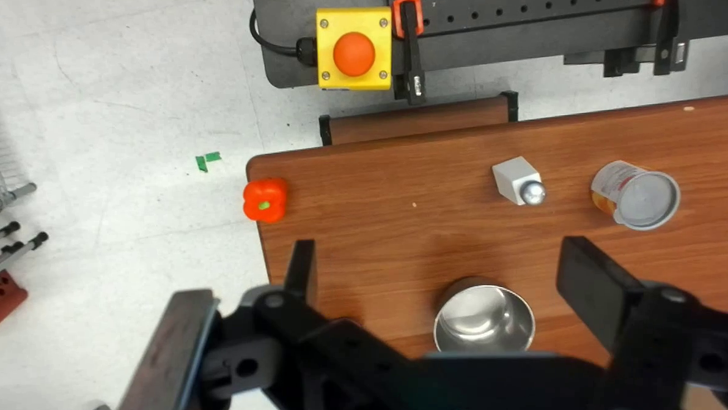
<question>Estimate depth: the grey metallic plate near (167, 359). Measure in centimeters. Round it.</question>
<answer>It's 9cm away.</answer>
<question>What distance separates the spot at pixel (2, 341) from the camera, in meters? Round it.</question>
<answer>Close to 1.45m.</answer>
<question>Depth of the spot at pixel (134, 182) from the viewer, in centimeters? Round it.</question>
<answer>The depth is 129cm.</answer>
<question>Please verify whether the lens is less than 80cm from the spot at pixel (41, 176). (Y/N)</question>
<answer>N.</answer>
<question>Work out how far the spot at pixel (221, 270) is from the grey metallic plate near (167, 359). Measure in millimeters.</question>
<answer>1364mm or so.</answer>
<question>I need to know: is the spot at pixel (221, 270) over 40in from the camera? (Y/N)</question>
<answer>Y.</answer>
